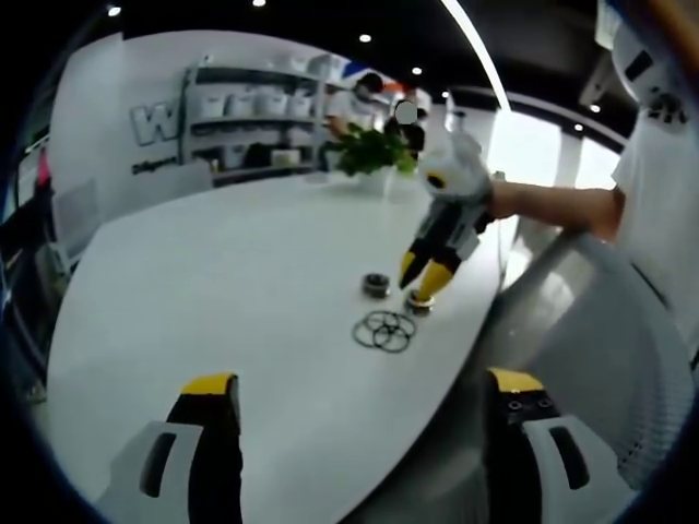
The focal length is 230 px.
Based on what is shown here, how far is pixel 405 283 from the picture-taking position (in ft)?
0.97

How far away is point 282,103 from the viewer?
181.2 cm

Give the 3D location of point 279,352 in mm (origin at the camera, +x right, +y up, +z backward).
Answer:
(-84, -90, -229)

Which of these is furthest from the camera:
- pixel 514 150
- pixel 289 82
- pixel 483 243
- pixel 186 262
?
pixel 514 150

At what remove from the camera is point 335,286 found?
347mm

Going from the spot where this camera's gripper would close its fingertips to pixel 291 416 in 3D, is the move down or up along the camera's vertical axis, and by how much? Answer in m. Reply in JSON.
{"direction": "down", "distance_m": 0.071}

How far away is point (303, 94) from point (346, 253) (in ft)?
9.93

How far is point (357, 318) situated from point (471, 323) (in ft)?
0.53

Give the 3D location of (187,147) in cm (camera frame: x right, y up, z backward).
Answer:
(-167.6, 118.9, -160.6)

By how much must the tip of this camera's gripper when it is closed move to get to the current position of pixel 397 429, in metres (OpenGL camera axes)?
(0.031, -0.082, -0.049)

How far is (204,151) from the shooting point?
1924mm

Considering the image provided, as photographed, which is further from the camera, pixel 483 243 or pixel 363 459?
pixel 483 243

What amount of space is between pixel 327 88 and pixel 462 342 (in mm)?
3032

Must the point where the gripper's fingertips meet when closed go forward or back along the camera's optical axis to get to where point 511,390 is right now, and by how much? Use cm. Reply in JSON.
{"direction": "back", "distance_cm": 4.3}

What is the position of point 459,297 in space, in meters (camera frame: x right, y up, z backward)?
(0.165, -0.047, -0.349)

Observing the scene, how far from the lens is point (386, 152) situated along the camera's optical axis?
816mm

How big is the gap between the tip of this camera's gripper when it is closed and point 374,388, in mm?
105

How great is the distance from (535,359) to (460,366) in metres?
0.09

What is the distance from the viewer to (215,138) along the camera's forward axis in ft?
6.35

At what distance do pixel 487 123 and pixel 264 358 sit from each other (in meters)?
5.64

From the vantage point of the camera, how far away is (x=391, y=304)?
0.32m

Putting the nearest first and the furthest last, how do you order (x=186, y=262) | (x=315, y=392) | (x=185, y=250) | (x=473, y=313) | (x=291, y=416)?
(x=291, y=416), (x=315, y=392), (x=473, y=313), (x=186, y=262), (x=185, y=250)

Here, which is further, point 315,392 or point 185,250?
point 185,250

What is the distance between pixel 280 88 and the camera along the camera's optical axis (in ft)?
6.94

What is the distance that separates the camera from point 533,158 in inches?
131.35

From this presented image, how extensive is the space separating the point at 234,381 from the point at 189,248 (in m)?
0.45

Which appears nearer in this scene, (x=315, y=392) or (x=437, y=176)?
(x=315, y=392)
